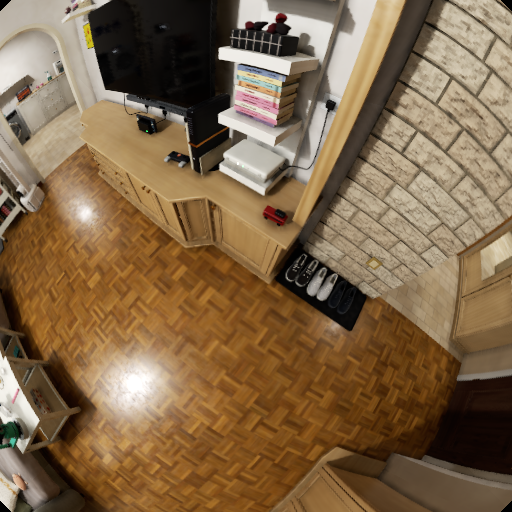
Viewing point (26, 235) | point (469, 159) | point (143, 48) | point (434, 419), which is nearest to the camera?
point (469, 159)

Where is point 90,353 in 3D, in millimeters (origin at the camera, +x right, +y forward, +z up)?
(-1156, 1066, -681)

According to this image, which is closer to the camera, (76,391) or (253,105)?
(253,105)

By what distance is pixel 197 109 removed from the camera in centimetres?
72.2

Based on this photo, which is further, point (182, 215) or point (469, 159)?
point (182, 215)

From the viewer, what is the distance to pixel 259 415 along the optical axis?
1.058 metres

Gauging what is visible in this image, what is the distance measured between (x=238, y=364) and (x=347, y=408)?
0.824m

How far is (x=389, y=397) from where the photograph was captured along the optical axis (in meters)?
1.130

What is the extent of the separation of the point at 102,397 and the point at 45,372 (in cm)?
62.3

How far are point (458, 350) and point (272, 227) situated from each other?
7.409ft

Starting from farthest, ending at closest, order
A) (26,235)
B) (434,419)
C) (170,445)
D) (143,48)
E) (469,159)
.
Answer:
1. (26,235)
2. (434,419)
3. (170,445)
4. (143,48)
5. (469,159)

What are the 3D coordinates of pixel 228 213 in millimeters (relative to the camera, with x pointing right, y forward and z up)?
(-140, 1069, 217)

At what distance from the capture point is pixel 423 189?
0.656 metres

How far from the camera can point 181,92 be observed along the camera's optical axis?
0.871 metres

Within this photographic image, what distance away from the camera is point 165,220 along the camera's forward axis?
1375 mm

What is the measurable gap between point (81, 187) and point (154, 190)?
1.499 metres

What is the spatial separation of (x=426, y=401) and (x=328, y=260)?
1573 mm

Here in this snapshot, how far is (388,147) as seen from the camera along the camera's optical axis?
64.4 cm

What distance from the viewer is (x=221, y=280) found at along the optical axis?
140.8 cm

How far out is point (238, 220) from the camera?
1.060m

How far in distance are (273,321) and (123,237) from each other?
129.9 centimetres

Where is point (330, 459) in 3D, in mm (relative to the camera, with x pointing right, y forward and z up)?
(497, 898, -1357)

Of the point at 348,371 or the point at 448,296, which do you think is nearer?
the point at 348,371
